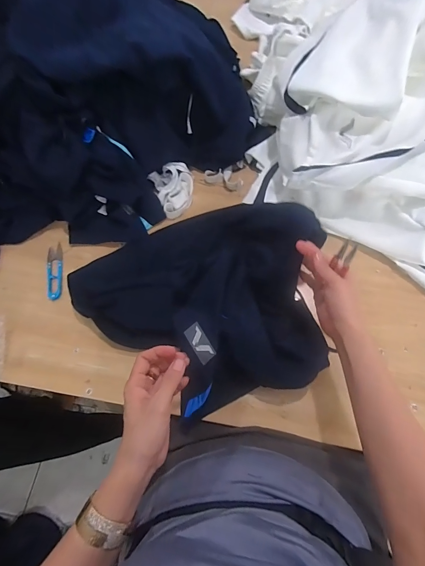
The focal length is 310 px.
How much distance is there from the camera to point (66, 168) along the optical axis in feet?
1.773

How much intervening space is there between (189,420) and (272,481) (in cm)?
16.7

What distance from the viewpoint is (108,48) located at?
1.691 ft

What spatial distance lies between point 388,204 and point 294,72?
280mm

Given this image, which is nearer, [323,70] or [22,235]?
[323,70]

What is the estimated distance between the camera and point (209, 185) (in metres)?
0.651

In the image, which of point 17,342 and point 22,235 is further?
point 22,235

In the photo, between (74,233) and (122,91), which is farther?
(74,233)

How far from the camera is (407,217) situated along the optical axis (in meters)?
0.502

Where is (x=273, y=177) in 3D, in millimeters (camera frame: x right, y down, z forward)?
(125, -214, 614)

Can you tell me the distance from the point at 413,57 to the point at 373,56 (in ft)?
0.191

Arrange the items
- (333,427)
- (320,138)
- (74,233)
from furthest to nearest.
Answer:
1. (74,233)
2. (320,138)
3. (333,427)

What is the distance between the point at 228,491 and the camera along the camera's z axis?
343mm

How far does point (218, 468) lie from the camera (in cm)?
37.4

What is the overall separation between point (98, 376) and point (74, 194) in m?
0.325

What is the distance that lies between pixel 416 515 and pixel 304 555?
10.8cm

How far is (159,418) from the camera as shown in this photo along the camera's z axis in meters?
0.317

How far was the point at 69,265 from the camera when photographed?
1.976ft

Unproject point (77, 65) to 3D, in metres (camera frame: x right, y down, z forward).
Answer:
(-0.217, -0.352, 0.506)

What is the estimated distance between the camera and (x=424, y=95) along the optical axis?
0.463 m

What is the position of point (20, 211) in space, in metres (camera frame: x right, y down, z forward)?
(-0.368, -0.139, 0.613)

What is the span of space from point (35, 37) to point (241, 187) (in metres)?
0.402

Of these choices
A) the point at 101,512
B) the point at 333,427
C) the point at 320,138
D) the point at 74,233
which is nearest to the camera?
the point at 101,512
